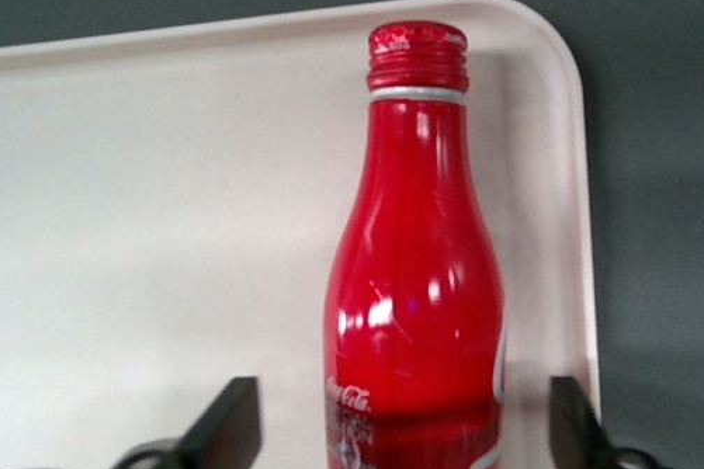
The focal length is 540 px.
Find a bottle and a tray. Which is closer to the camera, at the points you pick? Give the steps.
Bottle: pixel (413, 263), depth ≈ 14.4 cm
Tray: pixel (145, 218), depth ≈ 19.4 cm
Depths: 14.4 < 19.4
Closer to the camera: bottle
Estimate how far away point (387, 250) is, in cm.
14.6
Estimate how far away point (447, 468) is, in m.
0.145
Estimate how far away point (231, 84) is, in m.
0.190
